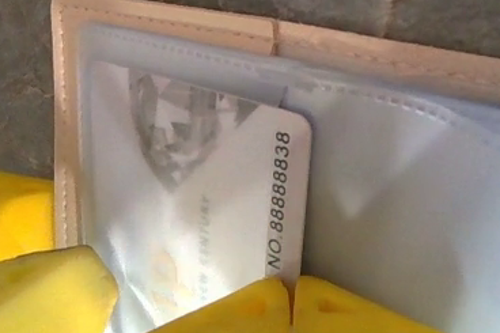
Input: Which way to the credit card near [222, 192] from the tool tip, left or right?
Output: left
